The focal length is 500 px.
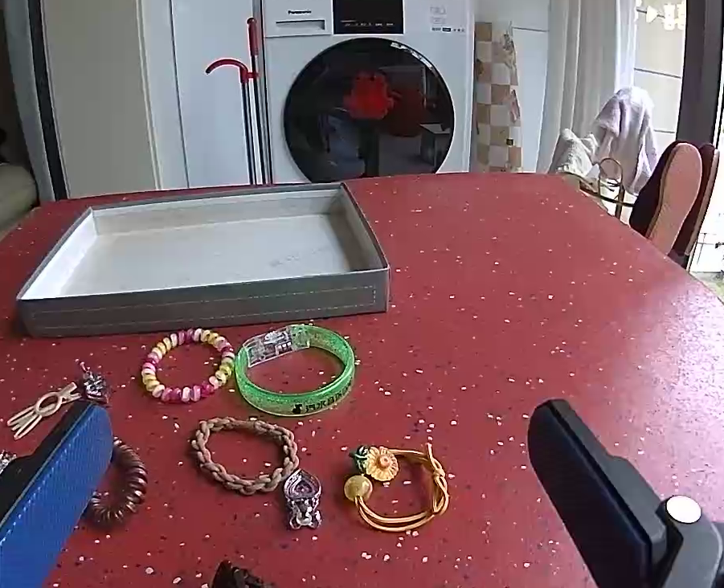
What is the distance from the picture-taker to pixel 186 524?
21.0 cm

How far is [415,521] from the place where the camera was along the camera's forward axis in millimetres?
219

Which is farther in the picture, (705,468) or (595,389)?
(595,389)

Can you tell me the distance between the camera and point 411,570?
195 mm

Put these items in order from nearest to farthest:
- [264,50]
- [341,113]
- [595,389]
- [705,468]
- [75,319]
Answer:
[705,468]
[595,389]
[75,319]
[264,50]
[341,113]

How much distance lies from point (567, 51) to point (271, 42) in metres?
0.821

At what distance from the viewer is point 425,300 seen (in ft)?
1.292

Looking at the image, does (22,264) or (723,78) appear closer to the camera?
(22,264)

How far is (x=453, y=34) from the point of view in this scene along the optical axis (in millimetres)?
1260

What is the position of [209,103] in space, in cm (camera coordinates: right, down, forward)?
(-44.1, -55.7, 132.2)

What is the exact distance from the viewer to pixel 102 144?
3.440 ft

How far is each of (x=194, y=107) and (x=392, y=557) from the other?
1.400 m

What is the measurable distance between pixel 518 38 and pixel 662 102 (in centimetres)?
53.0

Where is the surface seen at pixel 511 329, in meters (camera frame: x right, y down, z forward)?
(0.111, 0.027, 0.356)

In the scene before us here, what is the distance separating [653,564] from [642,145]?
1.045 metres

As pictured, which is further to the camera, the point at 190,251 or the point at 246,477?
the point at 190,251

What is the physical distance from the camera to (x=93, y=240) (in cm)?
48.8

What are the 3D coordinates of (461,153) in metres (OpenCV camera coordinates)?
(0.310, -0.423, 1.451)

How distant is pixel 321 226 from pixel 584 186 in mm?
673

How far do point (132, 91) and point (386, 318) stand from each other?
0.965m

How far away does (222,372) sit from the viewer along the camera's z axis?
0.992 ft

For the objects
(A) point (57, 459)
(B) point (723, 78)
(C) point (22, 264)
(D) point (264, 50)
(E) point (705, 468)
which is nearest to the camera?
(A) point (57, 459)

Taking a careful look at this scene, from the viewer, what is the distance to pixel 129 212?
0.500 meters
